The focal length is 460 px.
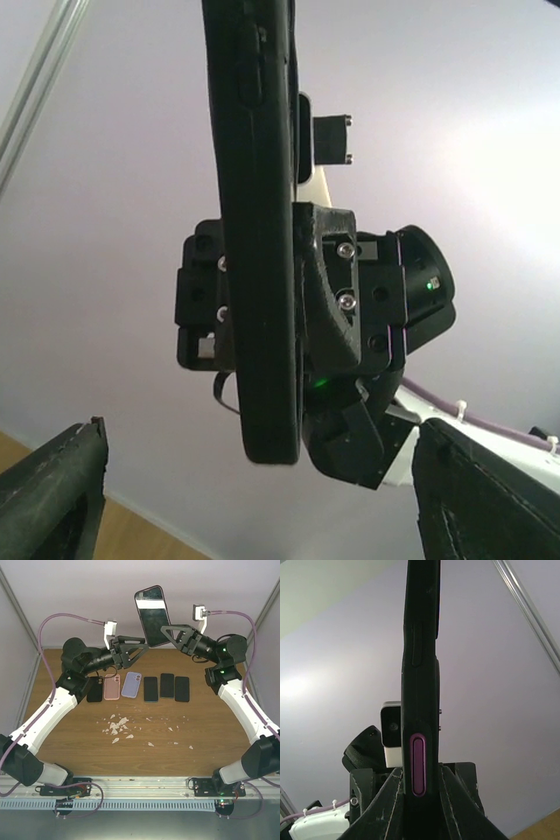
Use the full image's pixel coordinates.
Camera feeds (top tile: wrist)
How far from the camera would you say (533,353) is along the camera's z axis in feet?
2.303

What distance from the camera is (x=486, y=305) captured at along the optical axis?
69.6cm

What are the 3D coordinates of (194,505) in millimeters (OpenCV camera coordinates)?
(-145, 382, 759)

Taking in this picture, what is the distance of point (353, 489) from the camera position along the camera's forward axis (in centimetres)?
74.5

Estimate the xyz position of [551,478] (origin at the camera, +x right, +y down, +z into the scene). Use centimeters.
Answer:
(20.4, 15.0, 35.3)

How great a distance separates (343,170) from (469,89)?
20.7 centimetres

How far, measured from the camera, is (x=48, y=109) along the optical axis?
684 mm

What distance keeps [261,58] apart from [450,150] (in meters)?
0.669

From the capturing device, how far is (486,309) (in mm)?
697

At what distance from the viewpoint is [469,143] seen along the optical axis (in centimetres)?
66.9

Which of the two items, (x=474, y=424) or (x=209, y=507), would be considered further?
(x=209, y=507)

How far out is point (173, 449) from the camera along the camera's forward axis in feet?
2.452

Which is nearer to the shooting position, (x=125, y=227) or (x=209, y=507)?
(x=125, y=227)

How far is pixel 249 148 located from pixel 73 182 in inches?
28.05

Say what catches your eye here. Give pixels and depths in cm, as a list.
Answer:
- phone (256, 233): 8.0 cm

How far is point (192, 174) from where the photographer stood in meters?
0.689

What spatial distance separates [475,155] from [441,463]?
676 mm

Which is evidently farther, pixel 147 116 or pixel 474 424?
pixel 147 116
